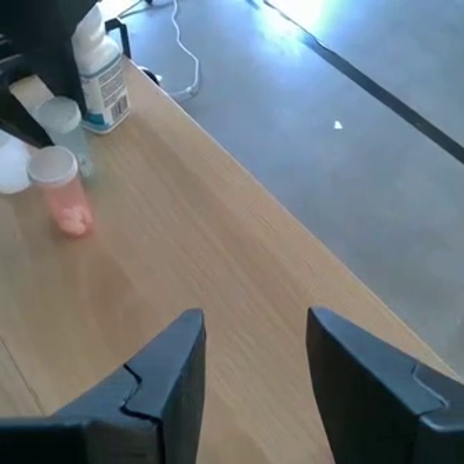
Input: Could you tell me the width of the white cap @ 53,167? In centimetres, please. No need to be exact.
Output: 3 cm
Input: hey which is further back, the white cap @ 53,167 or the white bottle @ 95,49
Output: the white bottle
